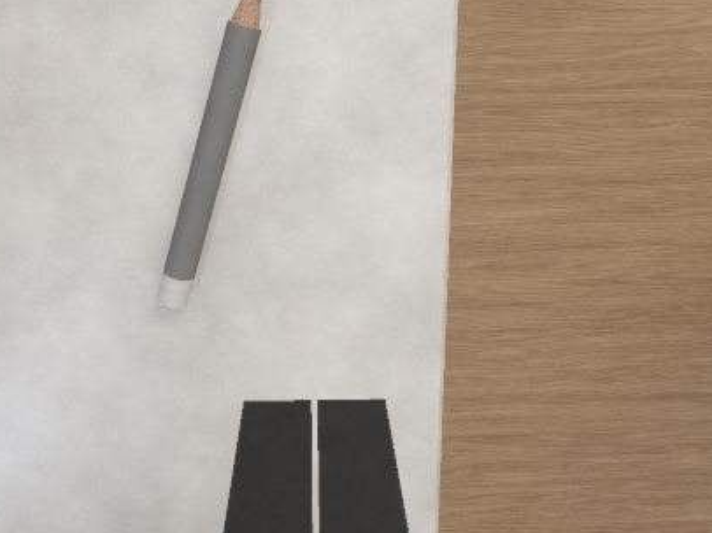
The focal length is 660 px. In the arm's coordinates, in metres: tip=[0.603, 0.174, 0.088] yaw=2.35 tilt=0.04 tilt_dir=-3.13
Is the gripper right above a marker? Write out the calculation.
Marker: at (213, 146)
Where the gripper would land: (302, 200)
Offset right in the image ≈ -0.030 m
Offset up in the image ≈ 0.024 m
Image right, in the arm's axes = (cos(yaw), sin(yaw)) = (cos(2.35), sin(2.35)) = (-0.703, 0.711)
Image up, in the arm's axes = (-sin(yaw), cos(yaw)) = (-0.711, -0.703)
Move = offset right × image right + offset up × image up = -0.030 × (-0.703, 0.711) + 0.024 × (-0.711, -0.703) = (0.004, -0.038) m
Target = tip + move = (0.603, 0.174) + (0.004, -0.038) = (0.607, 0.136) m
Length of the move = √(0.004² + (-0.038)²) = 0.038 m
Lined up (within 0.02 m)? 0.038 ≥ 0.02, so no
